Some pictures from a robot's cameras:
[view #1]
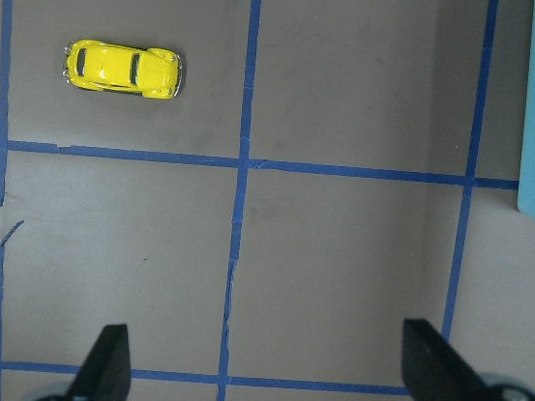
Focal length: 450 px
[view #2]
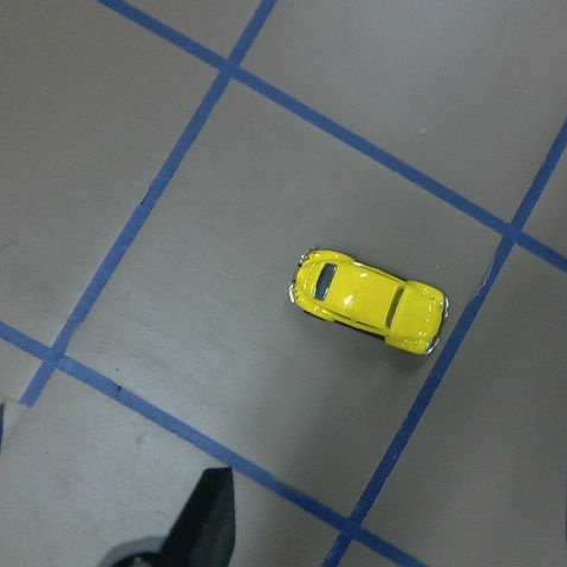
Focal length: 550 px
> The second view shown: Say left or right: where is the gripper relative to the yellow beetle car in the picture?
Left.
